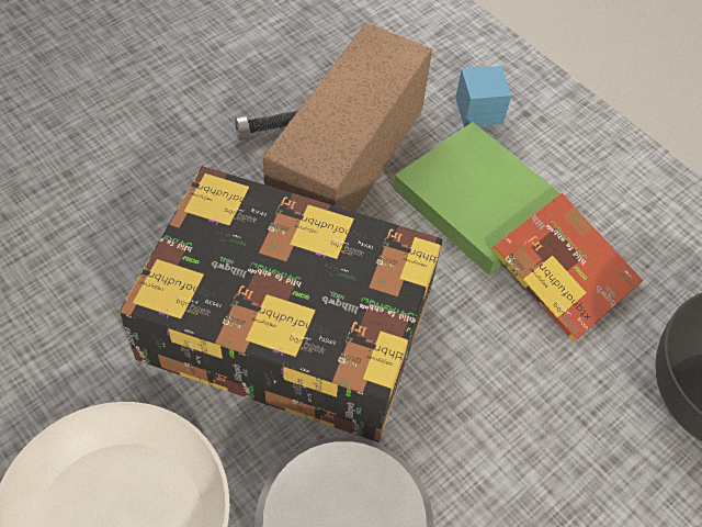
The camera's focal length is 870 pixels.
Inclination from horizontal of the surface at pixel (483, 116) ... 90°
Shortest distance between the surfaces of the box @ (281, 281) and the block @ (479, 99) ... 133 mm
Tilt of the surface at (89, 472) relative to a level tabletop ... 0°
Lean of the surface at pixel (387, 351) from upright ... 90°
